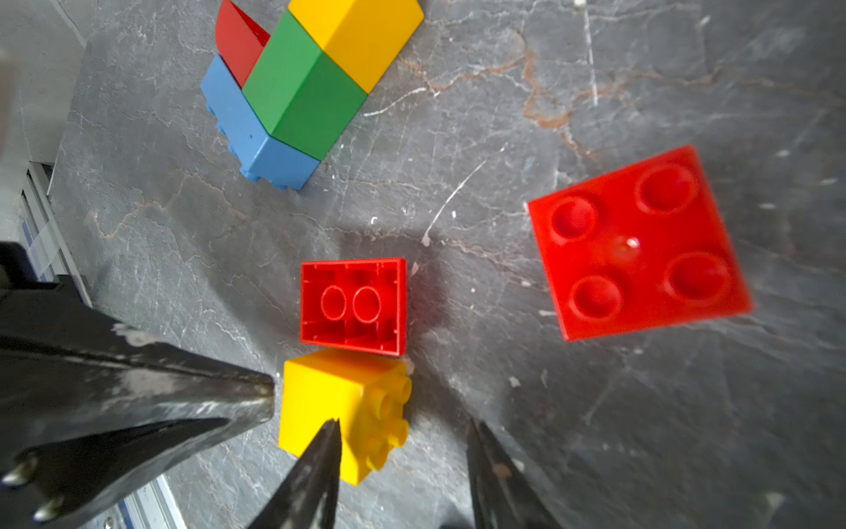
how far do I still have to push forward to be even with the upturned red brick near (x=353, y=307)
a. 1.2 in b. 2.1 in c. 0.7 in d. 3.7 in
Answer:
a
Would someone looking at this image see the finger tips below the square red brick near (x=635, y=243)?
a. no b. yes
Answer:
b
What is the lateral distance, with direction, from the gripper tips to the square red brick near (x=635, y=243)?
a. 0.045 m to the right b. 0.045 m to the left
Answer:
a
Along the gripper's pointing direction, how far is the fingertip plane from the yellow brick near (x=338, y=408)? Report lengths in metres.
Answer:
0.008 m.
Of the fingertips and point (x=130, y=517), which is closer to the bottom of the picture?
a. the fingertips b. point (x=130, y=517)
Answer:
b
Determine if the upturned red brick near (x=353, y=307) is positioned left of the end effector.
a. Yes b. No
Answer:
a
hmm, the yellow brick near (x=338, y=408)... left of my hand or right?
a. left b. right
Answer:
a
